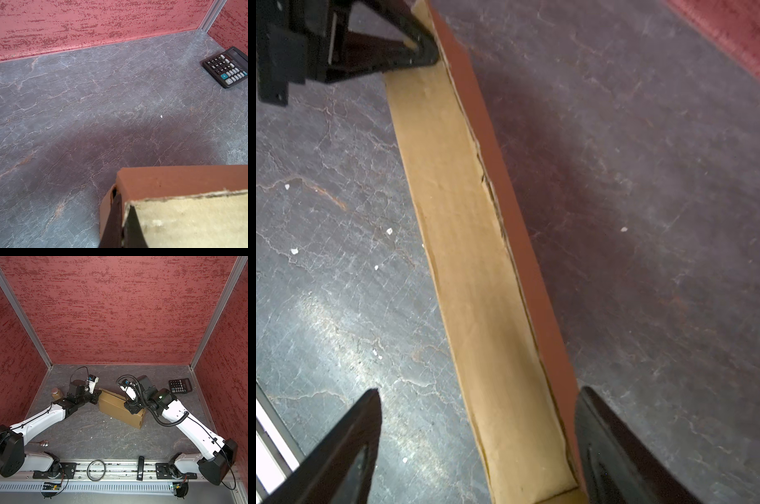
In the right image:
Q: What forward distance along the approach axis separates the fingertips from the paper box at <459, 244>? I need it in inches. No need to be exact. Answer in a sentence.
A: Ignoring sideways offset, the paper box at <459, 244> is ahead of the fingertips along the gripper's axis by 4 in.
